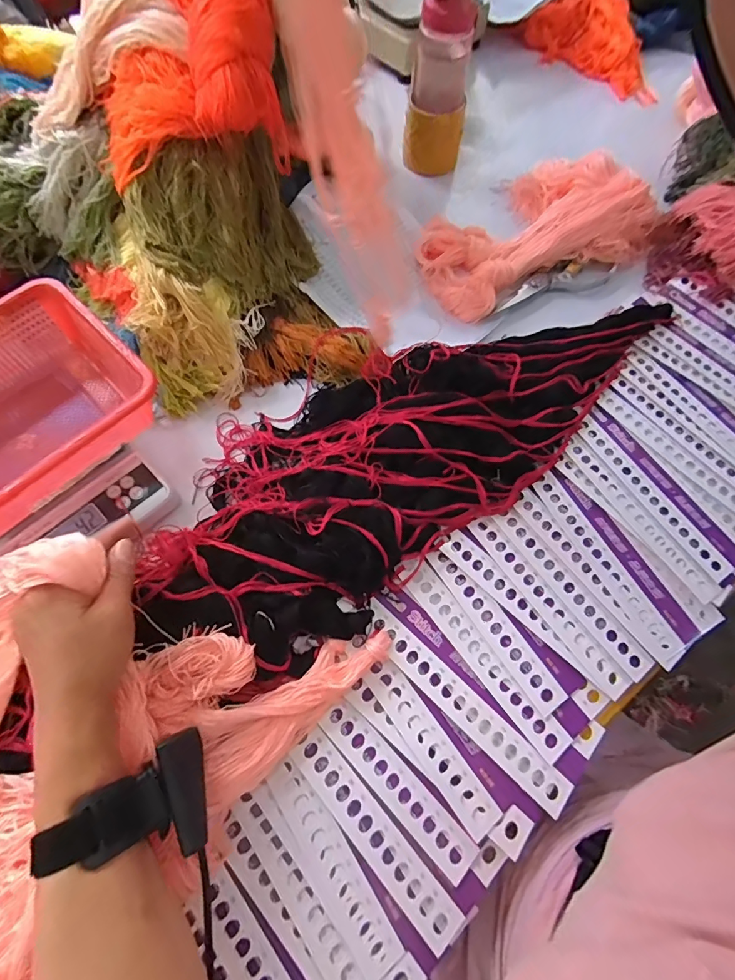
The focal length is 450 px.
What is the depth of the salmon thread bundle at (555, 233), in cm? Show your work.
Endpoints: (422, 275), (649, 188)
True size ≈ 32.3 cm
Size in the image = √((649 - 422)² + (275 - 188)²) = 243 px
Depth = focal length · true size / size in the image = 450 · 32.3 / 243 = 59.8 cm
